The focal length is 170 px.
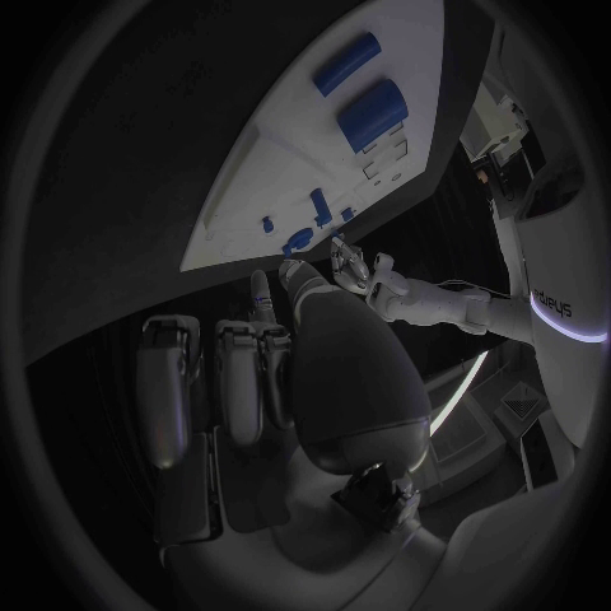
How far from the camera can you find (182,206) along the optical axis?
0.14 meters

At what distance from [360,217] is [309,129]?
15.20 inches

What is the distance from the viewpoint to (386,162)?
0.19 metres

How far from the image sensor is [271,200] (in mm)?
184

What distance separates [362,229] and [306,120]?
585 mm

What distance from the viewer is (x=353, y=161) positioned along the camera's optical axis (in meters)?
0.20

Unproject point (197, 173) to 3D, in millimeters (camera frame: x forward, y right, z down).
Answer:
(121, -95, -96)

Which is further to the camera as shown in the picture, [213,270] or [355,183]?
[213,270]

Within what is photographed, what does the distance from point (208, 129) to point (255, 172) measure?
2.05 inches

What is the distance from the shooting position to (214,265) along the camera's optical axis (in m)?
0.30

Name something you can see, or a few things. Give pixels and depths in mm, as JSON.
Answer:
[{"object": "board", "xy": [274, 178], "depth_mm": 153}]

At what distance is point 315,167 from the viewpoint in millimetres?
167

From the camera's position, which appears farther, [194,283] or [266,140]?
[194,283]

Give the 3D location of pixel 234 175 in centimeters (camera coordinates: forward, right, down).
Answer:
(12.5, -5.8, -9.0)

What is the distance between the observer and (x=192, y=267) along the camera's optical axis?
0.25 metres

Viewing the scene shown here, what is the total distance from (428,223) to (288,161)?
1449 mm

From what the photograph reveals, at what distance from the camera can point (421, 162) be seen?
0.25 meters

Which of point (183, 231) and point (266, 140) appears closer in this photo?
point (266, 140)
